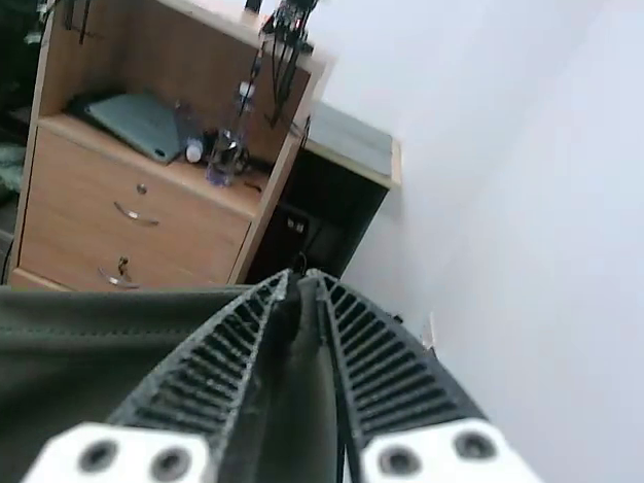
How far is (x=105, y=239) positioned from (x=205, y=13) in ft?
1.79

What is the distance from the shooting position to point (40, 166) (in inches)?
39.43

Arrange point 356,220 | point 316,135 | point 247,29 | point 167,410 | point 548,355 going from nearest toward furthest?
1. point 167,410
2. point 247,29
3. point 548,355
4. point 316,135
5. point 356,220

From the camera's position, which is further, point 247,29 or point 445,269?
point 445,269

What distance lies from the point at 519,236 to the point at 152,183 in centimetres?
91.3

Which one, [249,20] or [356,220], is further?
[356,220]

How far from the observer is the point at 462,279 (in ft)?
4.64

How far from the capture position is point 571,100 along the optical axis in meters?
1.25

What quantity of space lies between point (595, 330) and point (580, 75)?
73.0cm

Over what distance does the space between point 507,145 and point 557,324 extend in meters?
0.70

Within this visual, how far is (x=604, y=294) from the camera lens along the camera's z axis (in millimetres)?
898

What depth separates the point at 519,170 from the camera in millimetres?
1357

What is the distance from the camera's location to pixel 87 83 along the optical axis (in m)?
1.02

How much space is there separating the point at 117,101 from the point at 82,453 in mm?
1132

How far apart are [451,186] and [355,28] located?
0.61 m

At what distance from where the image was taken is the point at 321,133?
1.41 metres

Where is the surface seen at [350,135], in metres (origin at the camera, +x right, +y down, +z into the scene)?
(0.091, -0.342, 1.504)

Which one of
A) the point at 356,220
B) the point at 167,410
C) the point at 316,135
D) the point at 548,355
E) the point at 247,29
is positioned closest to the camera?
the point at 167,410

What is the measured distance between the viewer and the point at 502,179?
1.43 metres

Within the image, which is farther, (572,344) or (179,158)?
(179,158)

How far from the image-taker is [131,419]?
0.274 feet

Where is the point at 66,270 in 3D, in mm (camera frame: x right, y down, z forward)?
(-613, 69, 1123)

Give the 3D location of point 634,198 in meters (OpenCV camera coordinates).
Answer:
(0.615, -0.085, 0.928)
